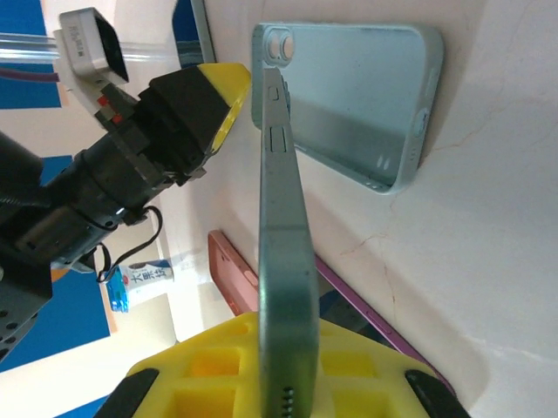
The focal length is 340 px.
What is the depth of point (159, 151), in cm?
22.6
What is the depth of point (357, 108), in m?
0.182
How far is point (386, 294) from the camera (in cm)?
18.8
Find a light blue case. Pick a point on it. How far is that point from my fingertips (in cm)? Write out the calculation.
Where the fingertips would meet: pixel (282, 331), depth ≈ 9.4 cm
Light blue case: pixel (363, 80), depth ≈ 17.5 cm
Forward = object depth − fingertip depth = 17.5 − 9.4 = 8.1 cm
Right of the fingertips ≈ 4.3 cm
Down from the fingertips ≈ -10.0 cm
Distance = √(forward² + right² + down²) = √(8.1² + 4.3² + (-10.0)²) = 13.6 cm
